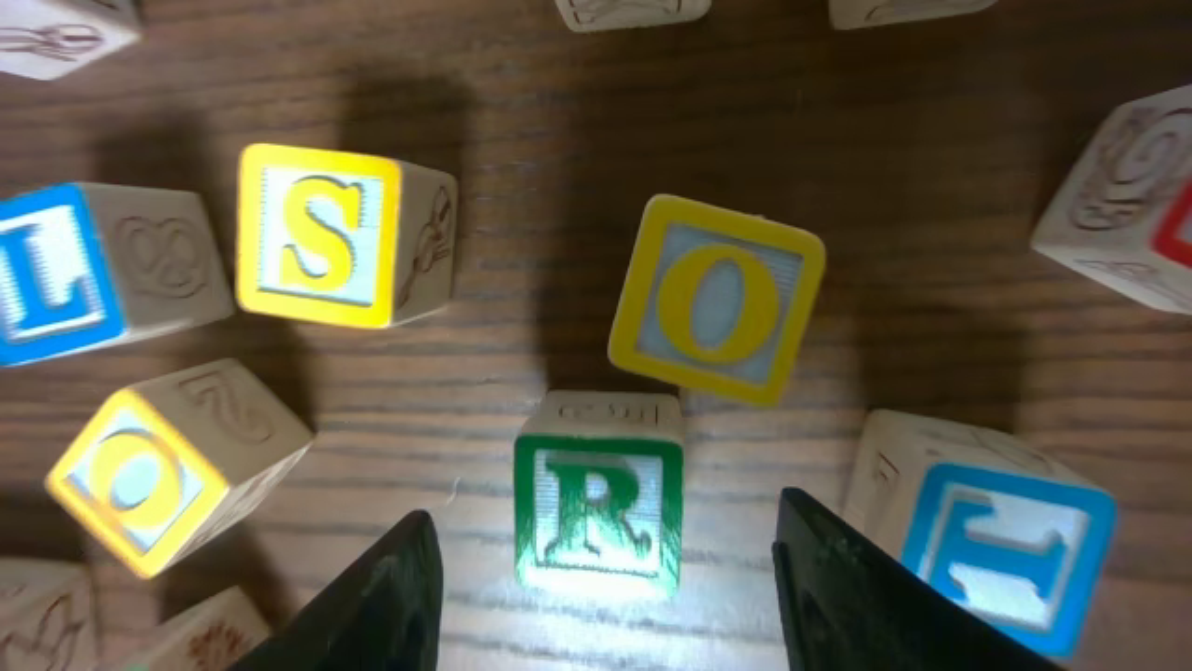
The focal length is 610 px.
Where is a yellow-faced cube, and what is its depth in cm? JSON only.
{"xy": [727, 269], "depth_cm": 9.8}
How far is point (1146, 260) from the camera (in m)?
0.094
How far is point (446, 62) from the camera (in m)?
0.129
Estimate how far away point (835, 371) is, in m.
0.128
